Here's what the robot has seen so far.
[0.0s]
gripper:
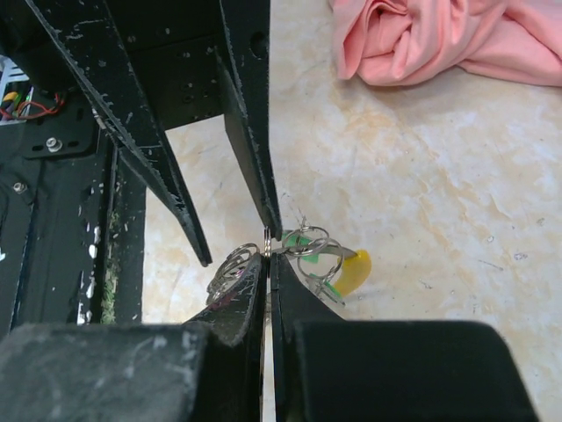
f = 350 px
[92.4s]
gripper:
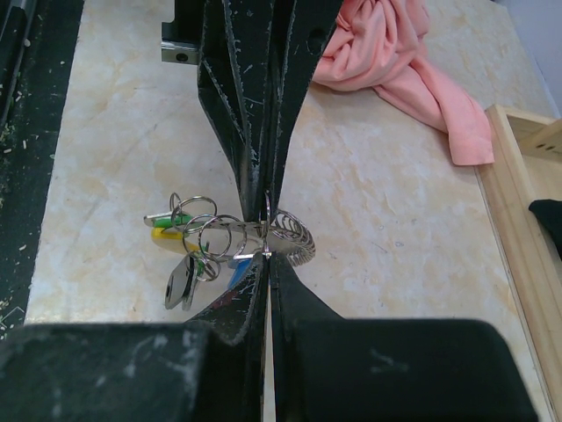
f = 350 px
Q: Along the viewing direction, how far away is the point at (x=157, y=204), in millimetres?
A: 273 millimeters
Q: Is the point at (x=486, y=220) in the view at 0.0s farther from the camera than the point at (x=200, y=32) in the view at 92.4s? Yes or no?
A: yes
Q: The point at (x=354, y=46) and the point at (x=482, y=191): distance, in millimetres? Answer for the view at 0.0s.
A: 175 millimeters
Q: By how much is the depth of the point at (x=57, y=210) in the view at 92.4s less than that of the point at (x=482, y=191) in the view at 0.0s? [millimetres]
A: 53 millimeters
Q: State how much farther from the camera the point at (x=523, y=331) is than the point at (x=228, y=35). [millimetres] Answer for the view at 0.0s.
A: 133 millimeters
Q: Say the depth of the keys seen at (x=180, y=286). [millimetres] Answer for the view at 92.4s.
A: 174 millimeters
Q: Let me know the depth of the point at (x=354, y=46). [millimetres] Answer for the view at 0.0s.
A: 318 millimeters
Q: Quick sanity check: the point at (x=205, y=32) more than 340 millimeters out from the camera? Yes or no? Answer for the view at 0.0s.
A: no
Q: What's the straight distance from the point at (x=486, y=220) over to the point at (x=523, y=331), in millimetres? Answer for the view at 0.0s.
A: 90 millimeters
